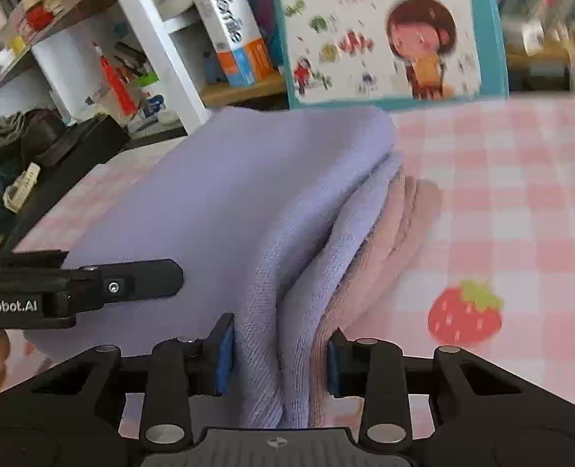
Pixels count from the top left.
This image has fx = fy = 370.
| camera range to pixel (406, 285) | 19.7 cm |
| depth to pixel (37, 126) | 53.4 cm |
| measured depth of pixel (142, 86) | 59.9 cm |
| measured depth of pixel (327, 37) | 37.3 cm |
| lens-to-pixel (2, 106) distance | 87.8 cm |
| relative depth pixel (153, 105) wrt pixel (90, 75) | -16.2 cm |
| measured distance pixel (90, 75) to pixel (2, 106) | 41.7 cm |
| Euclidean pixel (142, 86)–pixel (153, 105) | 4.1 cm |
